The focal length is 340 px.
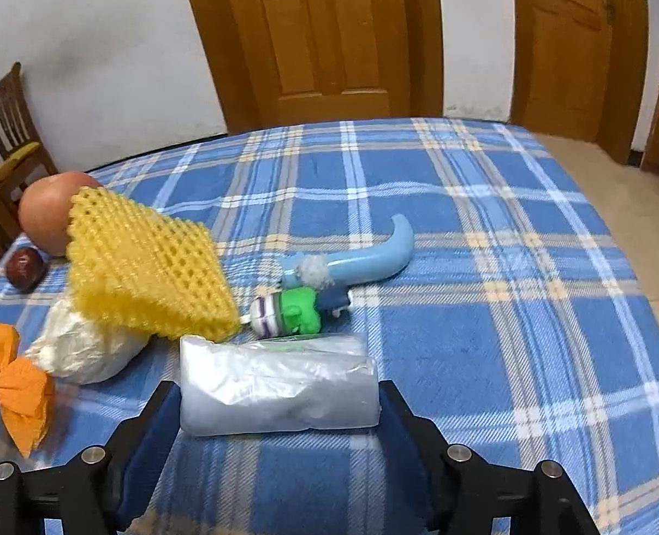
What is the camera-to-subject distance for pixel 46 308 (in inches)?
6.69

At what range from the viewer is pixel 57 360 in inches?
3.93

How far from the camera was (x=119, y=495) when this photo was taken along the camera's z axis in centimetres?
5.2

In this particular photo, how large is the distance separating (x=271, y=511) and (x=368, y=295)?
0.101 metres

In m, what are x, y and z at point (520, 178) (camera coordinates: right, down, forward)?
(0.143, -0.068, 0.216)

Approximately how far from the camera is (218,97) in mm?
1275

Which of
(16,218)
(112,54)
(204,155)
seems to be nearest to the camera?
(204,155)

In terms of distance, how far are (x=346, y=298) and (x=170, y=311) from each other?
2.74 inches

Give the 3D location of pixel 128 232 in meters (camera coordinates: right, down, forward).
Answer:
(-0.087, -0.017, 0.128)

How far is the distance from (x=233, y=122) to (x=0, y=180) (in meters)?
1.120

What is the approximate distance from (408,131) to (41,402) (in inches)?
12.42

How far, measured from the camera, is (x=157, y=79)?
1.168 metres

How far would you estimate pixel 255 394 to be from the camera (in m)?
0.102

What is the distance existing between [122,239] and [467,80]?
1540mm

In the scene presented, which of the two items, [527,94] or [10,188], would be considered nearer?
[10,188]

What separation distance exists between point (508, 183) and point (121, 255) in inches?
9.37

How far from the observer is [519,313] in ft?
0.464

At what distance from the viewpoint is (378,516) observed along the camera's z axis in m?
0.090

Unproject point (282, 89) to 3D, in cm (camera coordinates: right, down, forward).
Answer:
(-19.9, -87.6, 148.2)

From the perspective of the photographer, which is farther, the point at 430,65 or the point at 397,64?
the point at 397,64

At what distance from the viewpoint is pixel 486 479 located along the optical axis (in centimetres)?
6.3

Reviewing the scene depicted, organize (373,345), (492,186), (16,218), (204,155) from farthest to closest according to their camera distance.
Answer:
(16,218) > (204,155) > (492,186) > (373,345)

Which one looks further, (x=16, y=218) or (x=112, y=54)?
(x=112, y=54)
